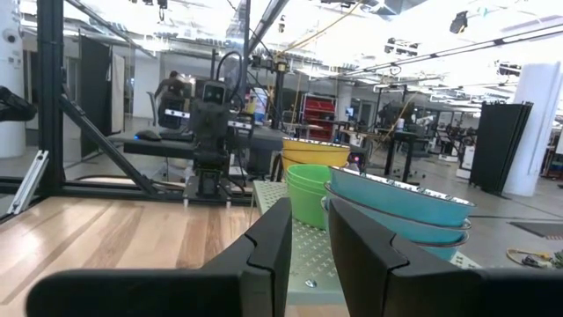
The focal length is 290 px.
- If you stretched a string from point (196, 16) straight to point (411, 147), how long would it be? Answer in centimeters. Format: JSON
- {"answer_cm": 398.4}
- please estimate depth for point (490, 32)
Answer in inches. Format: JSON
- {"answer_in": 177.6}
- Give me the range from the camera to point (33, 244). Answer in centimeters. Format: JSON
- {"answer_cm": 46.8}
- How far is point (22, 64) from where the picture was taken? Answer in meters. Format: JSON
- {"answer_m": 3.420}
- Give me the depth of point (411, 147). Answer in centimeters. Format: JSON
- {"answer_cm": 463.2}
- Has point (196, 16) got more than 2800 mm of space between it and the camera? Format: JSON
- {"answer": true}
